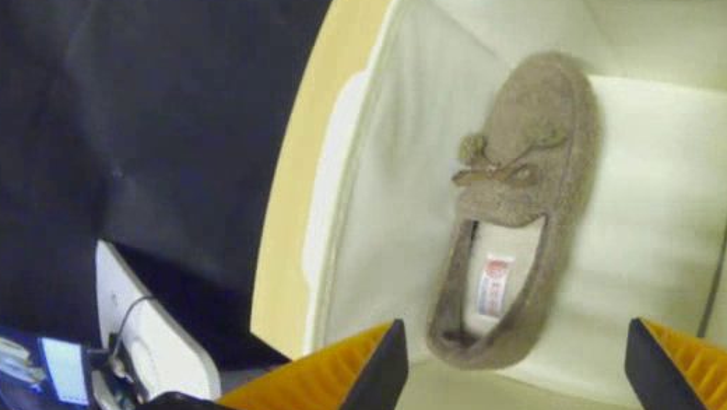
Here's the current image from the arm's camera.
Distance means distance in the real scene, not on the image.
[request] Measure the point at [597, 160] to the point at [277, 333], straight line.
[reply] Close to 42 cm.
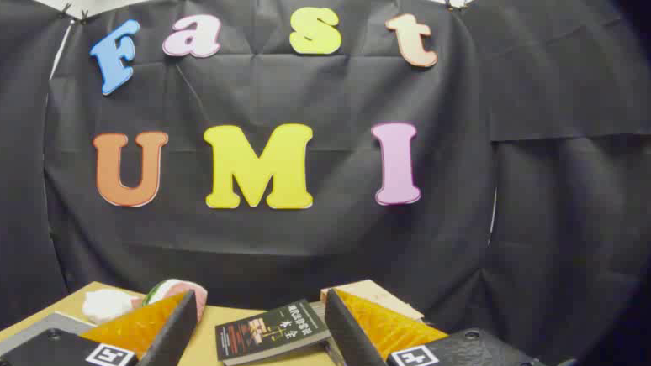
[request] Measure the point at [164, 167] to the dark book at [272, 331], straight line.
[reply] Close to 70 cm.
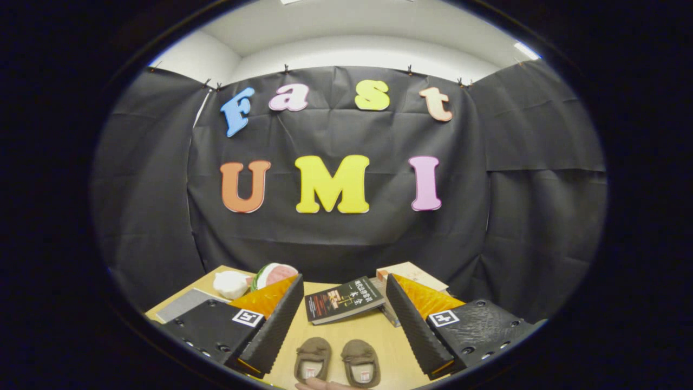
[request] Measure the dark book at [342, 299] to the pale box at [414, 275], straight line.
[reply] Close to 26 cm.
